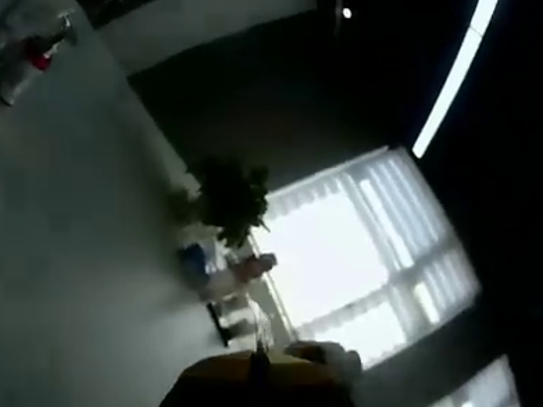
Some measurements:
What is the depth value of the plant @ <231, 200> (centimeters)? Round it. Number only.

109

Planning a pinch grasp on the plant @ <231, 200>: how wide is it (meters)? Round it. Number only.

0.26

